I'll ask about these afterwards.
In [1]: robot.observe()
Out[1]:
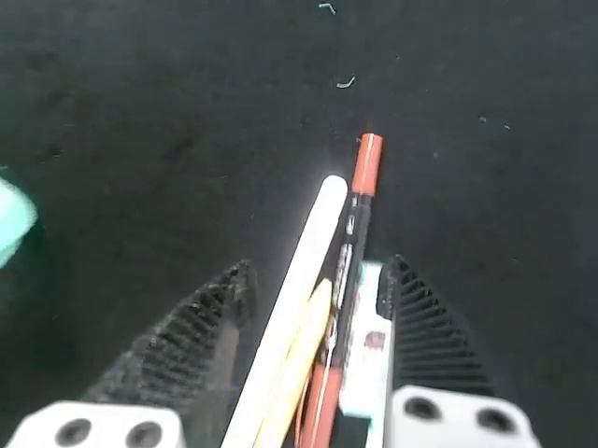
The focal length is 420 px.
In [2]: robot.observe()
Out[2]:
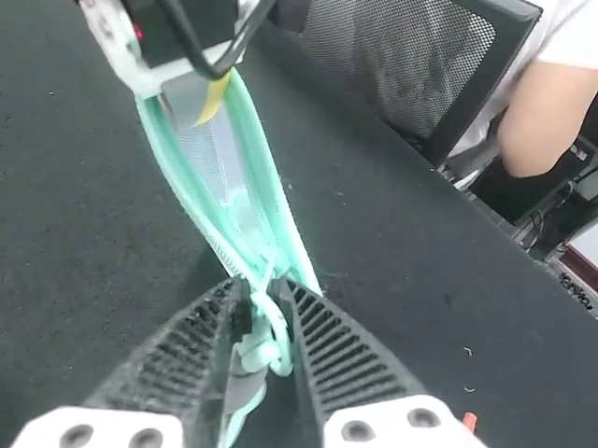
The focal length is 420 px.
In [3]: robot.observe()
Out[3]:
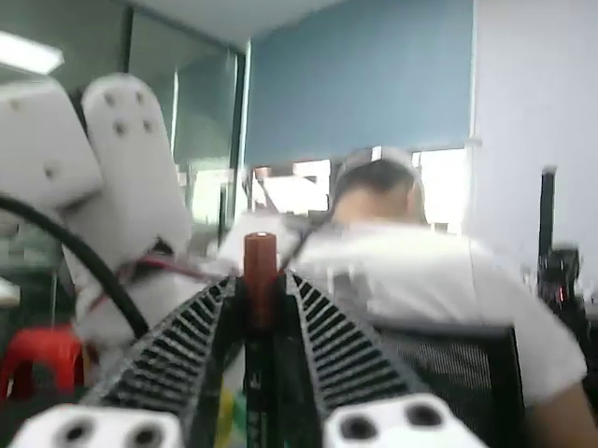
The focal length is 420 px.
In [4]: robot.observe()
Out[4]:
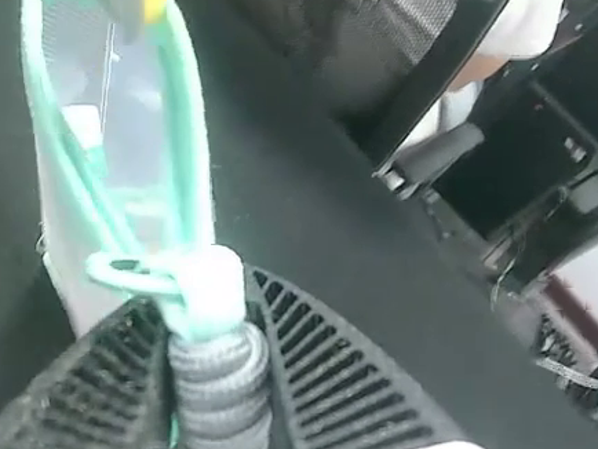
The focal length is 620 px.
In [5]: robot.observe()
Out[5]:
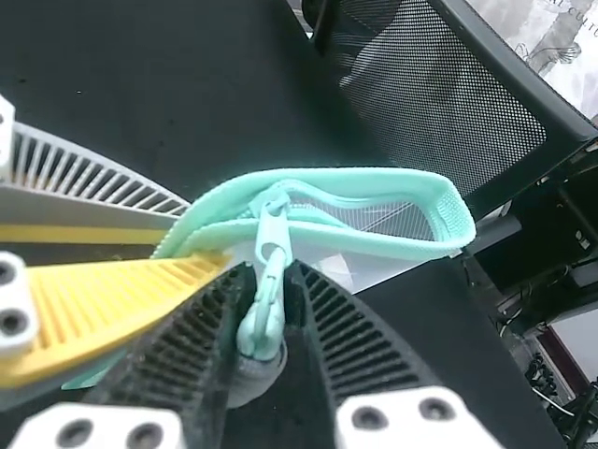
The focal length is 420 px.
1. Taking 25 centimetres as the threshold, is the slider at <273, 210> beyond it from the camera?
No.
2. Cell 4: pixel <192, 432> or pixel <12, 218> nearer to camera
Pixel <192, 432>.
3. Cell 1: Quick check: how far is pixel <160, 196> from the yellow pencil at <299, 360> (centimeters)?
Approx. 9.2 centimetres.
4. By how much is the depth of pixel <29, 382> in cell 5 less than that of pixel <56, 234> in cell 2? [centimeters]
22.7 centimetres.
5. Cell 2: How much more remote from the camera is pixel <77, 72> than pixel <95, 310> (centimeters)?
Approx. 12.9 centimetres.
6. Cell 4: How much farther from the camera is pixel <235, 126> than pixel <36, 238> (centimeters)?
Approx. 13.2 centimetres.
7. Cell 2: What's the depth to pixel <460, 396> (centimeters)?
Approx. 32.7 centimetres.
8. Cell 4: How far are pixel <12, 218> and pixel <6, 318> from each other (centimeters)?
Approx. 5.9 centimetres.
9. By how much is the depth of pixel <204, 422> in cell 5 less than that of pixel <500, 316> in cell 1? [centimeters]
11.3 centimetres.
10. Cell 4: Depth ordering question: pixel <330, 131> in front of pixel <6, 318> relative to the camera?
No.
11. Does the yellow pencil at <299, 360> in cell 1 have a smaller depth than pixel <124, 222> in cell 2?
Yes.
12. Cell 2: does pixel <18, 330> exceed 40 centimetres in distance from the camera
No.
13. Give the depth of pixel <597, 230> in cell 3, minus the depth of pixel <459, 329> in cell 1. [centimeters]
184.2 centimetres.
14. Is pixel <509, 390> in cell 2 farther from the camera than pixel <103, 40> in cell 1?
Yes.
